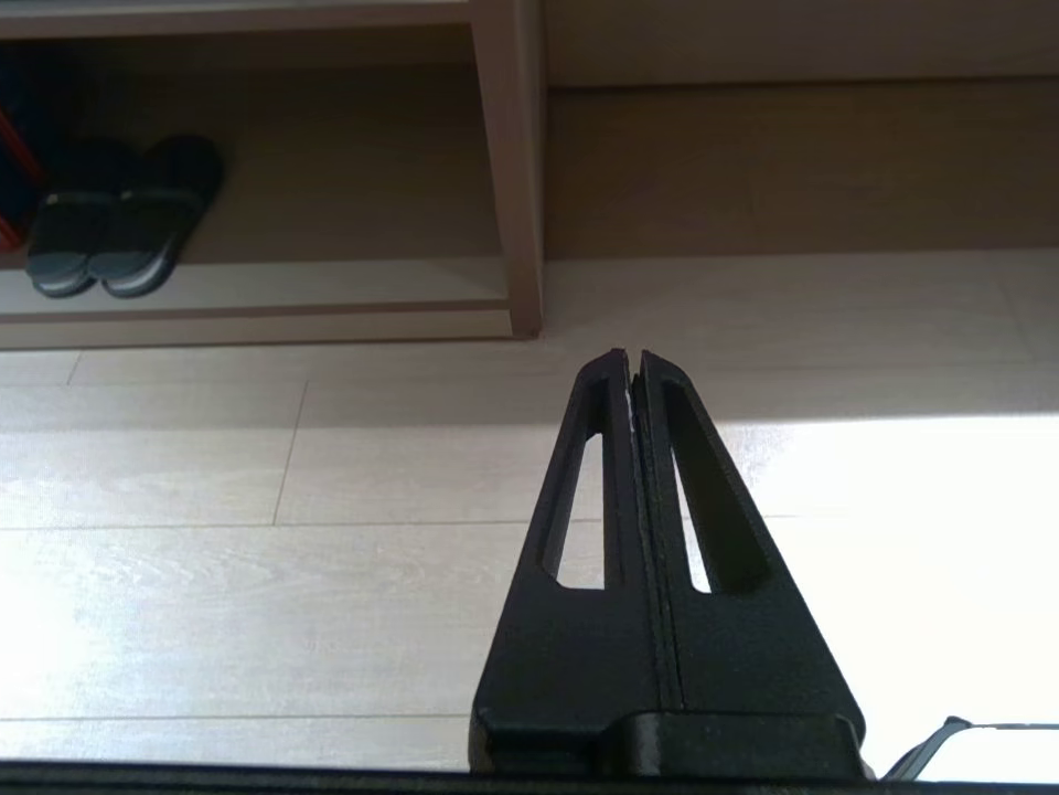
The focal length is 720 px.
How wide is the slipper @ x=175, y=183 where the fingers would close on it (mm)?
Something like 107 mm.
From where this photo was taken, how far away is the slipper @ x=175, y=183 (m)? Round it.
It's 0.94 m away.
